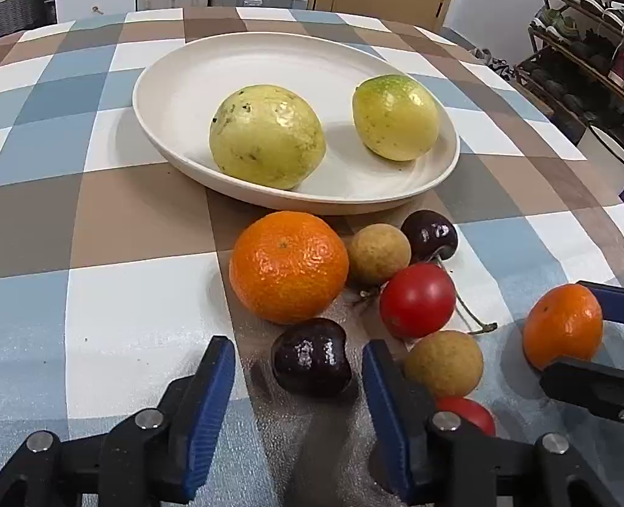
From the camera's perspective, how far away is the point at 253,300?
12.2cm

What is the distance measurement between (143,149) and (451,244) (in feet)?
0.544

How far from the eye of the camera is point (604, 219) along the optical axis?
0.855ft

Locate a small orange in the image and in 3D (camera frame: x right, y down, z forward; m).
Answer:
(563, 326), at (0.107, 0.031, 0.133)

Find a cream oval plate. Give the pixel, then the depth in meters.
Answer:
[186, 93], 0.217 meters

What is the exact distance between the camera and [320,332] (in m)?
0.118

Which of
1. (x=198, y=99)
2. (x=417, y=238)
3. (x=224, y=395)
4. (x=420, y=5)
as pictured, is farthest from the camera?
(x=420, y=5)

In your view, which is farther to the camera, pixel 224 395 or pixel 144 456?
pixel 224 395

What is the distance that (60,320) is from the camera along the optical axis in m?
0.118

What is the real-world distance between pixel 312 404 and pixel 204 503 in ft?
0.165

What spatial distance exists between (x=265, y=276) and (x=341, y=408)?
0.054 meters

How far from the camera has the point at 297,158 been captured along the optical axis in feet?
0.497

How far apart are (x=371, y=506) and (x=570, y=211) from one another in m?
0.263

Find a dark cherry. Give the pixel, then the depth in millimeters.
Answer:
(311, 357), 114 millimeters

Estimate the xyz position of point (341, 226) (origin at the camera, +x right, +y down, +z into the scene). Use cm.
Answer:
(1.4, -1.3, 18.0)

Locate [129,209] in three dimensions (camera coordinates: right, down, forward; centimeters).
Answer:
(-8.4, -2.0, 15.9)

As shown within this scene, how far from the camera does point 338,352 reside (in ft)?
0.378

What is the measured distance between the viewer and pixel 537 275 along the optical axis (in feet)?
0.631

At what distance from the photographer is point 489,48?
6.520 ft

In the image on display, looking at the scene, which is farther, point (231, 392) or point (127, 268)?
point (127, 268)

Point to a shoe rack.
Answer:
[615, 50]
